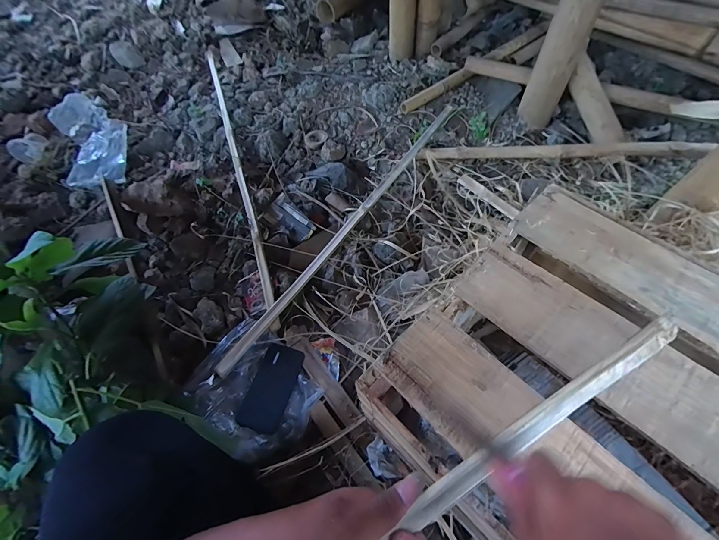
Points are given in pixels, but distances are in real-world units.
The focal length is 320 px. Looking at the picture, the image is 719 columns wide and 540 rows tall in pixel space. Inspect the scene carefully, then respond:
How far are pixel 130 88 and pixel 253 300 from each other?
0.96 metres

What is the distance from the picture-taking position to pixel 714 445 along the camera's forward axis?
267 mm

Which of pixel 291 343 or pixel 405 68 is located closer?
pixel 291 343

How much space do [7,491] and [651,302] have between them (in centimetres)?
83.0

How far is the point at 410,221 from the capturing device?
83.7 centimetres

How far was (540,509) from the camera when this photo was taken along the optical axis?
0.662ft

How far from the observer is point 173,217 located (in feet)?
2.78

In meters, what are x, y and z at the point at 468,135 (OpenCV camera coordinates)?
(0.328, -0.406, 0.979)

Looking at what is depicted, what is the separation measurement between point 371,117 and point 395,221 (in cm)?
38.4

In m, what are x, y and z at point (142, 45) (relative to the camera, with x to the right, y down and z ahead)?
(-0.808, -0.835, 1.207)

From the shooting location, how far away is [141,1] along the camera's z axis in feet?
4.58

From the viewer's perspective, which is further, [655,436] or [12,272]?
[12,272]

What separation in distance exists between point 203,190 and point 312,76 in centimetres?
56.5

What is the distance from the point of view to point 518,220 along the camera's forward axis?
0.40 meters

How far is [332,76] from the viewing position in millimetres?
1101

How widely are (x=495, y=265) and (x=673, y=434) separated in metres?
0.21

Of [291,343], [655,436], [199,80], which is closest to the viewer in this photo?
[655,436]

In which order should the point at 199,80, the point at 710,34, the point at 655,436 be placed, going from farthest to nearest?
the point at 199,80 → the point at 710,34 → the point at 655,436

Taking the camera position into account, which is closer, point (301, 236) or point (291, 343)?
point (291, 343)

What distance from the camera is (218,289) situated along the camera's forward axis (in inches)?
30.02

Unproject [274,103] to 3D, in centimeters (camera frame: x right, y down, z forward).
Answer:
(-26.8, -52.6, 102.8)

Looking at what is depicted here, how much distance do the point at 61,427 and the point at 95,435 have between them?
124 millimetres

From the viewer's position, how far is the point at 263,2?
1.27 meters
